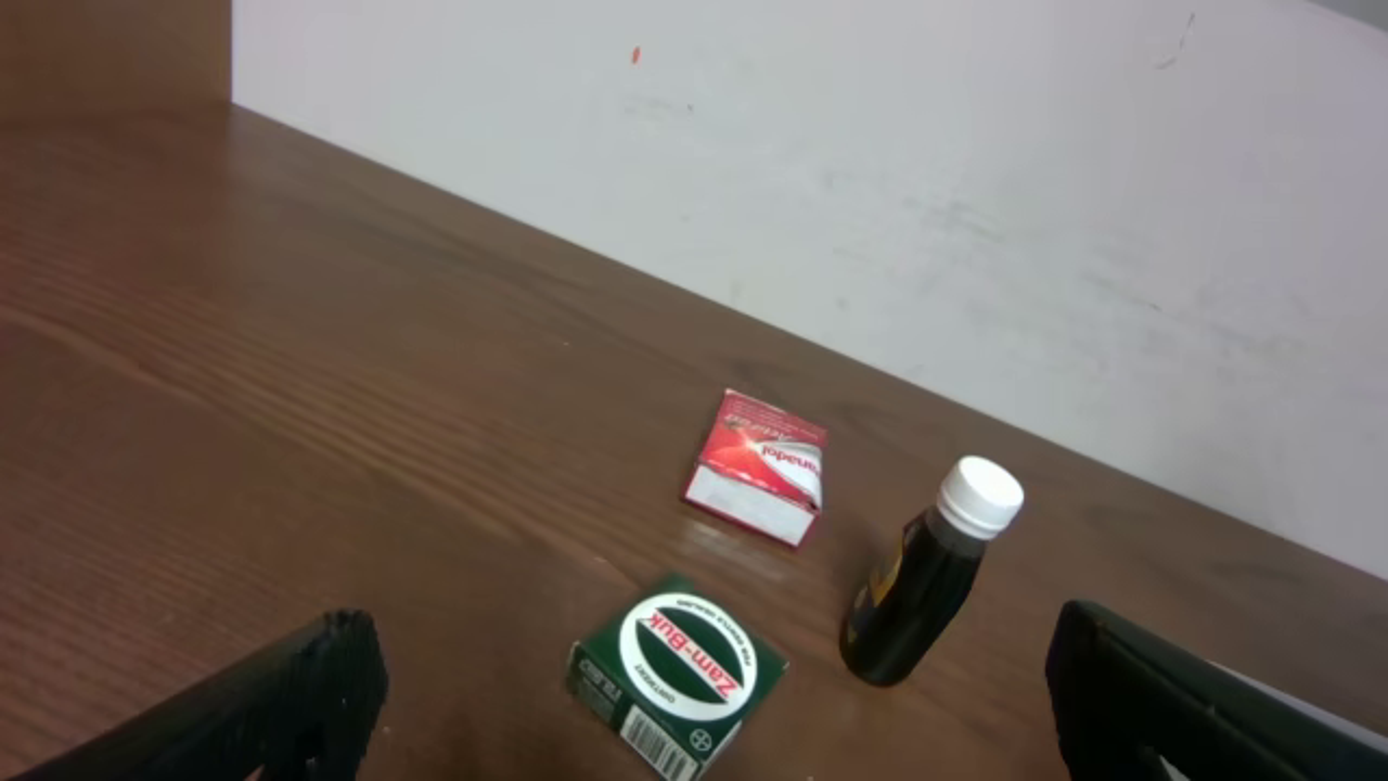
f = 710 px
Which vertical edge of the frame is not the closest one to the white cap at (981, 491), right or left? Answer in JSON.
Answer: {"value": "left"}
If this photo were printed on thin paper, held up to a light and viewed from the back, on which side would the dark bottle at (914, 595) be: left or right? Answer in JSON.
Answer: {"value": "left"}
